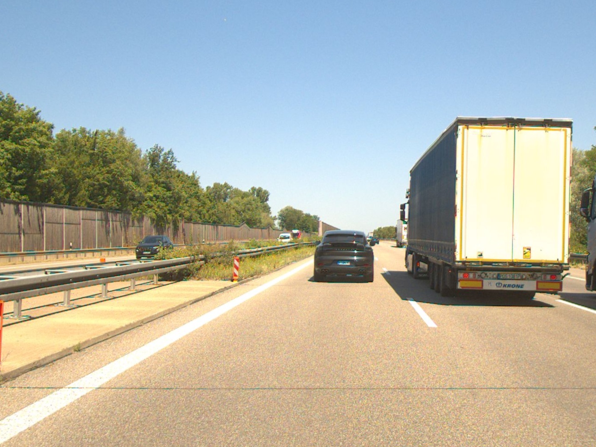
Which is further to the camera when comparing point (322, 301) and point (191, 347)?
point (322, 301)

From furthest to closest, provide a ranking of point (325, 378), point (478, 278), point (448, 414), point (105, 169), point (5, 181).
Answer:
point (105, 169) → point (5, 181) → point (478, 278) → point (325, 378) → point (448, 414)

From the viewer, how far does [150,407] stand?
6.66m

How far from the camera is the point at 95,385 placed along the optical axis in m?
7.54

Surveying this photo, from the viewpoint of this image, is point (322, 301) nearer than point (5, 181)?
Yes

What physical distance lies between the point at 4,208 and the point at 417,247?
38.9 m

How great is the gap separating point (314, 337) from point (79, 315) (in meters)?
4.10

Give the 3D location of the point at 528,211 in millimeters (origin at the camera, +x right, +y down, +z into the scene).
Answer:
(4736, -237, 15056)

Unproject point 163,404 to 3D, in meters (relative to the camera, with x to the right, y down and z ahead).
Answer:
(-1.20, 1.55, 6.81)

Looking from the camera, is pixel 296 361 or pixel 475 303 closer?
pixel 296 361

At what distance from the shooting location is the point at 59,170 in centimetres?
6951

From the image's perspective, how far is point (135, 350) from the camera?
986 cm

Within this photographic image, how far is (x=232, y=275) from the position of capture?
22.8m

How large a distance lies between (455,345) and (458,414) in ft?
12.7

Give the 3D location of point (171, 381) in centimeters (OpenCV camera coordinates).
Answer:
(-130, 156, 784)

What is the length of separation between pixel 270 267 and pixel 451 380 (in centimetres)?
2395

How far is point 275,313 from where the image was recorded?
1427cm

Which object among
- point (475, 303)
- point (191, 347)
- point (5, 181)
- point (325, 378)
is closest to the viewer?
point (325, 378)

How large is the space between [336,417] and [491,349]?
14.0 ft

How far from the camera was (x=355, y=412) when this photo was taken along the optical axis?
6.33 m

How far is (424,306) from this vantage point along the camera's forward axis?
617 inches

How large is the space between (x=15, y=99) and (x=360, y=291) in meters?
47.0

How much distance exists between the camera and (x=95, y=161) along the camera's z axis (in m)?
78.1
